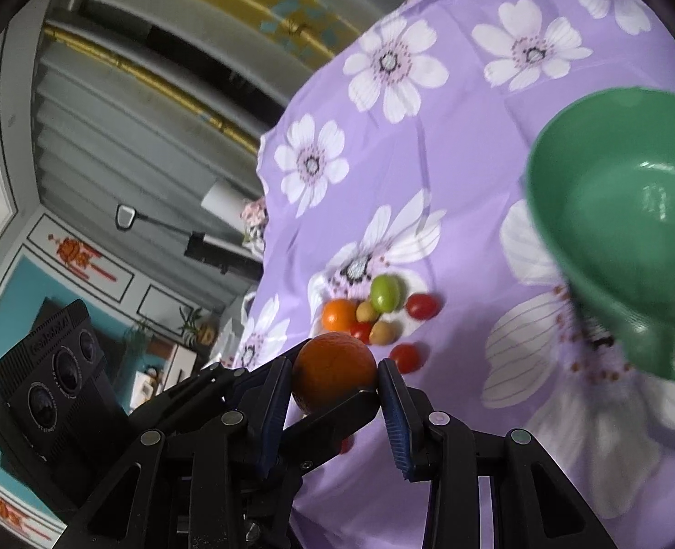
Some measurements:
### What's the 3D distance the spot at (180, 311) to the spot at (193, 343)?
Measured in 3D, the distance from the spot at (180, 311) to the spot at (193, 343) is 0.33 metres.

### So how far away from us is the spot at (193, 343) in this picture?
From the viewpoint of this photo, the spot at (193, 343) is 2.18 metres away.

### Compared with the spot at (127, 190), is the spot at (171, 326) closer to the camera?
Nope

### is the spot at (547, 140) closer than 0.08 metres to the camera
Nope

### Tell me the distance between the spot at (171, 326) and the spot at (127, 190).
The real-world distance between the spot at (171, 326) and the spot at (127, 190) is approximately 1.26 metres.

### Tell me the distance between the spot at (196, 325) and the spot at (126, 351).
The actual distance between the spot at (196, 325) and the spot at (126, 351) is close to 0.71 metres.

